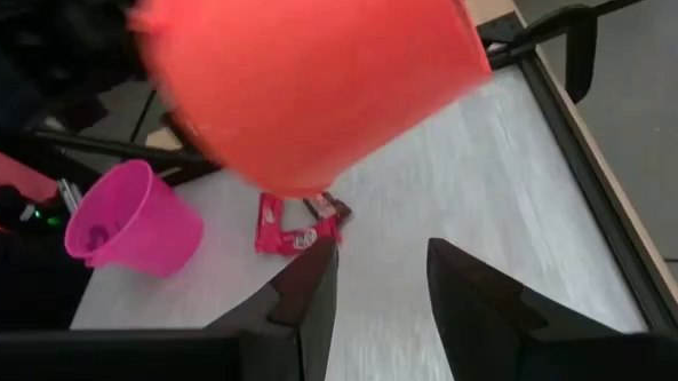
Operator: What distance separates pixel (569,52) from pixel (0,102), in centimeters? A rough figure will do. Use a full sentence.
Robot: As the crow flies, pixel (569,52) to pixel (0,102) is 55 centimeters.
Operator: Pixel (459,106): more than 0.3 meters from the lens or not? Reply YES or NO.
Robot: YES
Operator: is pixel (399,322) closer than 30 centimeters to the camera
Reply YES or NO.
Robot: NO
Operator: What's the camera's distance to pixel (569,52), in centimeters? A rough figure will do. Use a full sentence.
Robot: The range from the camera to pixel (569,52) is 46 centimeters.
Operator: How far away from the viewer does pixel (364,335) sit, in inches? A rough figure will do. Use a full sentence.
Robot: The camera sees pixel (364,335) at a depth of 15 inches.
